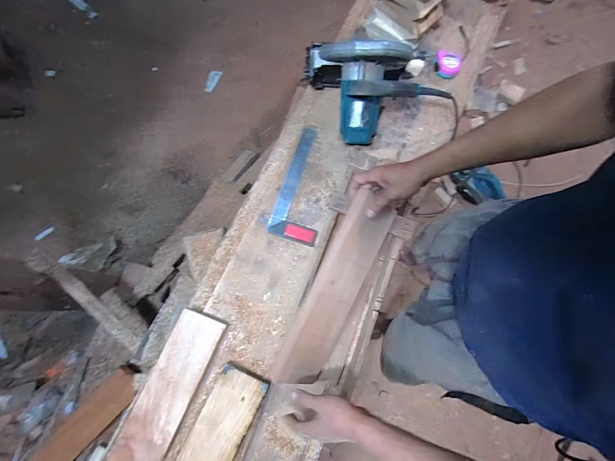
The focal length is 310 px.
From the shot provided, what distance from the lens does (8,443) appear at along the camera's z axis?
3.977ft

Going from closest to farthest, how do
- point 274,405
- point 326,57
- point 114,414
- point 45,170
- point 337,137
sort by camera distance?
point 274,405 → point 326,57 → point 337,137 → point 114,414 → point 45,170

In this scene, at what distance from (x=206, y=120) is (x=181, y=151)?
222 mm

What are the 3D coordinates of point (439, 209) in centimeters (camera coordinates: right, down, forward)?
(62.9, -10.2, 146.2)

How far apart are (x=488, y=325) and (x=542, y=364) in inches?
3.17

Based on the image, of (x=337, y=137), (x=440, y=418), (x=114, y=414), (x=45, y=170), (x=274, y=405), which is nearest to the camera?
(x=274, y=405)

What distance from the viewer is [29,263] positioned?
85.1cm

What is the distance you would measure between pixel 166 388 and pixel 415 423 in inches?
40.78

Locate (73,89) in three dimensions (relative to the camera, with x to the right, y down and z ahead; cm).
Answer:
(-138.1, -83.6, 181.1)

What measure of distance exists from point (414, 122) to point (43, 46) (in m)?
2.043

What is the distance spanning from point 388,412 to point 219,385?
0.875 metres

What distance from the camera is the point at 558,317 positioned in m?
0.283

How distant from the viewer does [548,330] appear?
0.297m

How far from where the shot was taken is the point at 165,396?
25.99 inches

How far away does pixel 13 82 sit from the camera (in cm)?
171.7

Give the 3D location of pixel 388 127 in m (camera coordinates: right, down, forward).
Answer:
(0.222, -0.281, 0.837)

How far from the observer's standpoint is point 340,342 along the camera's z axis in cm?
66.3

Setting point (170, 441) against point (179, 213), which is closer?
point (170, 441)

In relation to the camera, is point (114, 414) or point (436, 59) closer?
point (436, 59)

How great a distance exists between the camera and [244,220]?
2.586 ft

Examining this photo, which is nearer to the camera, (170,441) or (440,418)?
(170,441)

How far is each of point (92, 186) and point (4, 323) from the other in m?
0.745

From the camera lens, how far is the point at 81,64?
175.1cm
